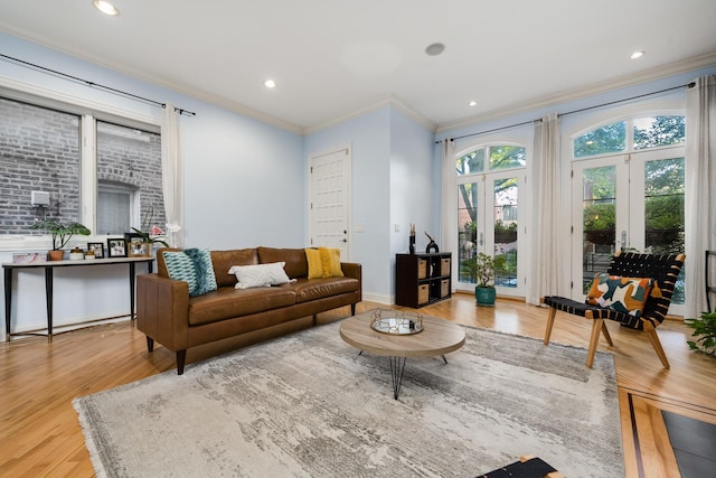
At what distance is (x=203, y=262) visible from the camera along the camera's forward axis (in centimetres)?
266

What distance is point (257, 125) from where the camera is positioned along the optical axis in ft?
15.7

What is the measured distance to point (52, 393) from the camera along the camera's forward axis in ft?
6.06

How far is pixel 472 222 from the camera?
17.0ft

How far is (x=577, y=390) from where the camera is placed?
1854 millimetres

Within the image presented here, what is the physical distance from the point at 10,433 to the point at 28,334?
1.98 meters

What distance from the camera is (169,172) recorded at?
3.71m

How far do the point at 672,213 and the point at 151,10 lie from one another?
610 centimetres

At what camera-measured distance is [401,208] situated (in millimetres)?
4562

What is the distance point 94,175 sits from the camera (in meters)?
3.31

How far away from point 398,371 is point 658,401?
156 cm

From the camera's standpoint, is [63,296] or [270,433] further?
[63,296]

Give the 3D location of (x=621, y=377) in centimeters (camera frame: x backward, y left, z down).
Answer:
(-205, -187, 99)

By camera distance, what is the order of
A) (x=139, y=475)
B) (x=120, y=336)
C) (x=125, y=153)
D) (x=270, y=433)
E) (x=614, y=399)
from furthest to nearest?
(x=125, y=153) > (x=120, y=336) > (x=614, y=399) > (x=270, y=433) > (x=139, y=475)

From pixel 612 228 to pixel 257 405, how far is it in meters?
4.77

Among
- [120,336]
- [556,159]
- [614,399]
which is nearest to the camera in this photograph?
[614,399]

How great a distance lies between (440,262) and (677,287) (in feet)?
9.37

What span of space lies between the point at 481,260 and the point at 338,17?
368cm

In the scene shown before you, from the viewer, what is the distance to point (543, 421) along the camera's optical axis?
1535mm

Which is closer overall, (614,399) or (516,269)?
(614,399)

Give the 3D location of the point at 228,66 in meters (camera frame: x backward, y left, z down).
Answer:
(-3.51, 1.57, -2.09)

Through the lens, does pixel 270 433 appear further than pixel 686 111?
No

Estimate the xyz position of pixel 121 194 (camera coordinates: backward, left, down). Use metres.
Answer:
(-3.54, 2.90, -0.55)
